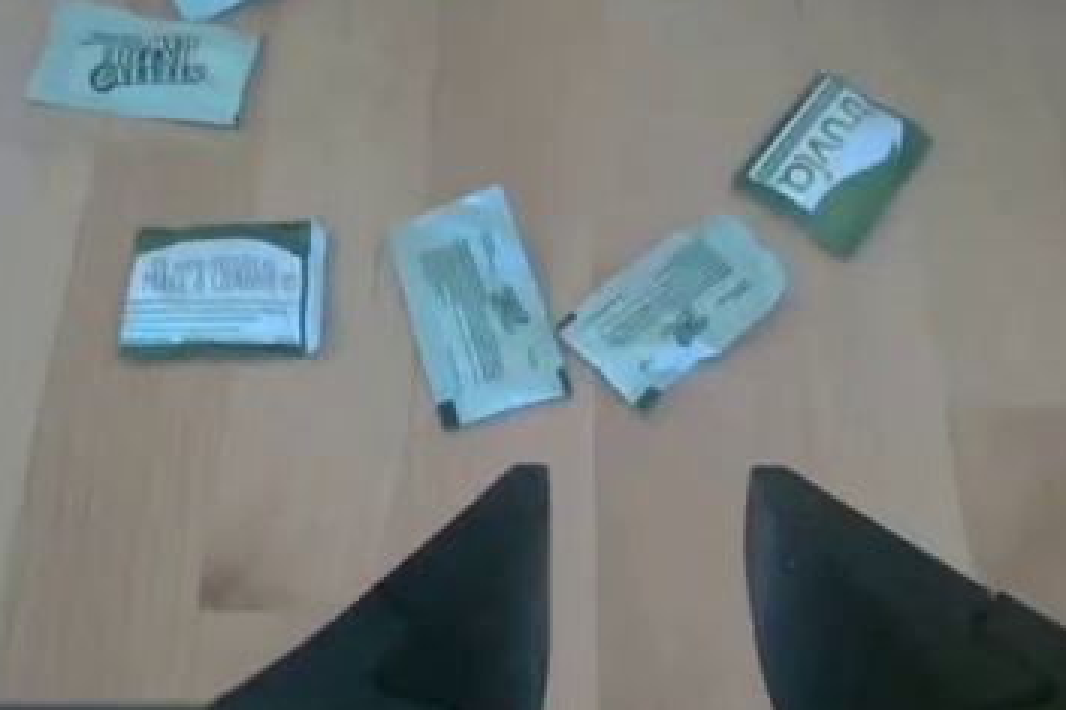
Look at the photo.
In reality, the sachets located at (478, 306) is 3.5 centimetres wide.
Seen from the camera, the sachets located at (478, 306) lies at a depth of 26.2 centimetres.
